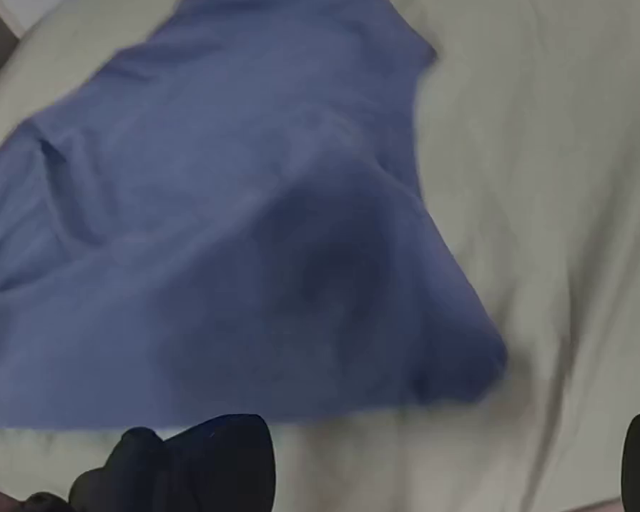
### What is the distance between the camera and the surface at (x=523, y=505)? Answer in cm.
12.9 centimeters

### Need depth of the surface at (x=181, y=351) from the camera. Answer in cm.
21.4 centimeters

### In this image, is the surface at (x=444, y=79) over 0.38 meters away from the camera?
no

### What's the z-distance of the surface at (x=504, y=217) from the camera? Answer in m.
0.177 meters

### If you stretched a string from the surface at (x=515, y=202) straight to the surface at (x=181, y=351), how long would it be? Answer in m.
0.190 meters

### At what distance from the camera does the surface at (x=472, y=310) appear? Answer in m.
0.160 meters

